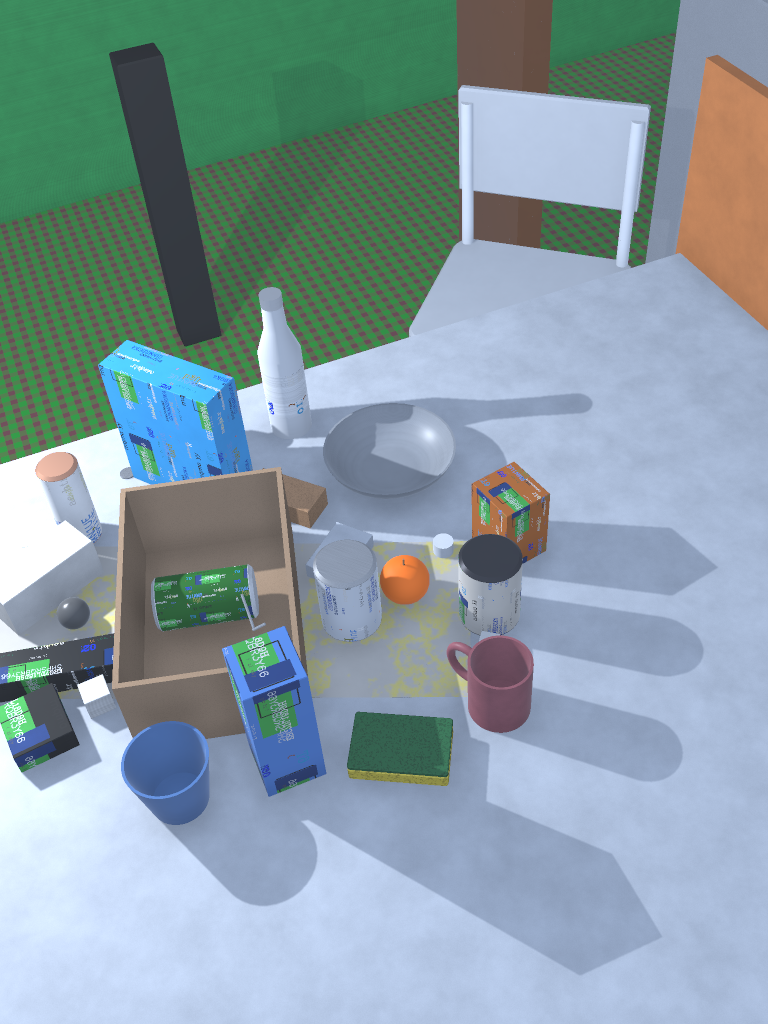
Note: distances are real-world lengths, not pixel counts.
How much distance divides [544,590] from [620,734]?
0.715 ft

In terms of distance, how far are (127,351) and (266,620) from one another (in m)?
0.392

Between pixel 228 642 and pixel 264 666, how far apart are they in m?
0.262

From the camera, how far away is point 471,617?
1.296 meters

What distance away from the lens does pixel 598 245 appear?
3459 mm

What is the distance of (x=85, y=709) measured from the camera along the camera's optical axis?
4.194 ft

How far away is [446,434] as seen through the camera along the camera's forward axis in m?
1.514

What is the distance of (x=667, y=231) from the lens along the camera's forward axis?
265.7 cm

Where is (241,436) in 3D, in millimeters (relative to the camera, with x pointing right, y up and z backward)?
(-185, 98, -1422)

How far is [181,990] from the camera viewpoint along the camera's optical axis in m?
1.050

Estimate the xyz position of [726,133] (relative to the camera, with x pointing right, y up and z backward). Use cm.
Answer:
(50.7, 56.0, -161.9)

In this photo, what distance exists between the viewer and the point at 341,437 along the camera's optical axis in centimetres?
153.3

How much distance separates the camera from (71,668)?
4.187 feet

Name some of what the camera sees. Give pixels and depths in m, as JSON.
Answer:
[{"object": "can", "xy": [204, 597], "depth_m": 1.303}, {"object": "box", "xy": [174, 416], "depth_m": 1.380}]

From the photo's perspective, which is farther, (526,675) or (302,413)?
(302,413)

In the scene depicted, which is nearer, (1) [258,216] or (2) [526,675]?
(2) [526,675]

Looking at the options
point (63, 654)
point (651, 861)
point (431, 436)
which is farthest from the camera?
point (431, 436)

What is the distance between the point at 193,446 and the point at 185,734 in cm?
40.0
